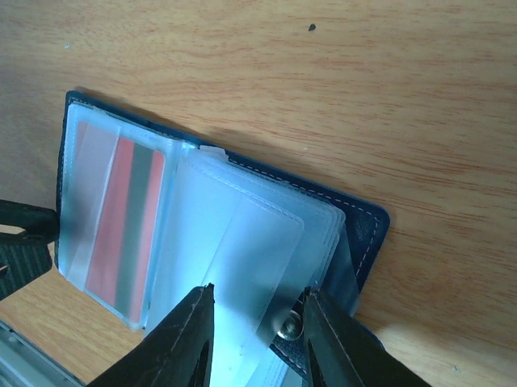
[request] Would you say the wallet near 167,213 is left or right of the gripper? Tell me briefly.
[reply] With respect to the fingers, the wallet near 167,213 is located on the left.
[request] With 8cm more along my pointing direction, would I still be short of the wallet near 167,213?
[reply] No
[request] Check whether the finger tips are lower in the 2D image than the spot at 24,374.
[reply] No.
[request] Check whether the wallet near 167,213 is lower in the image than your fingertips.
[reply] No.
